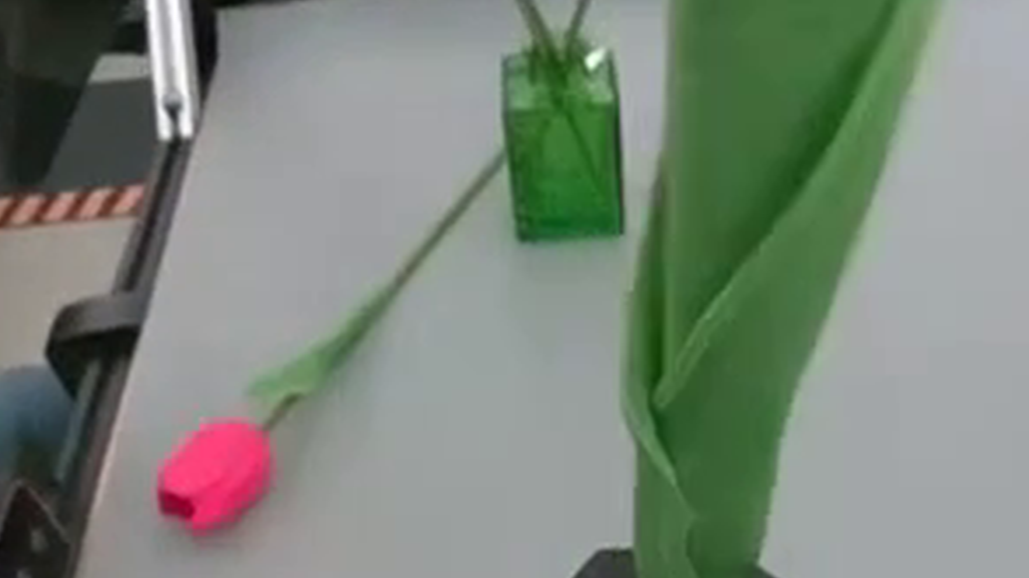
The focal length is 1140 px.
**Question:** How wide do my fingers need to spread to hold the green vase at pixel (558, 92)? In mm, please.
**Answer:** 48

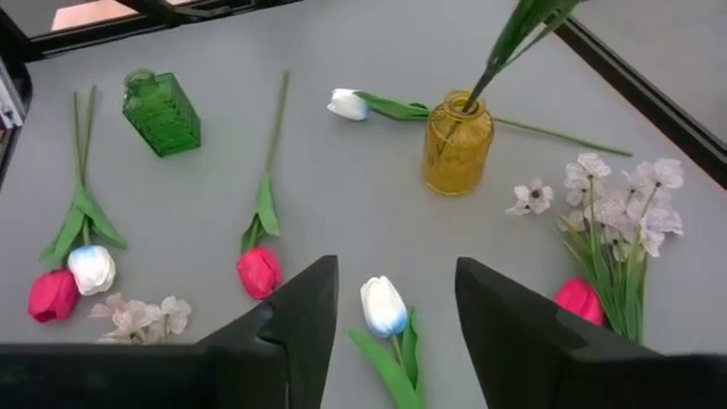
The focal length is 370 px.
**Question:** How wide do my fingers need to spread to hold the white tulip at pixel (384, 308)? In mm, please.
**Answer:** 32

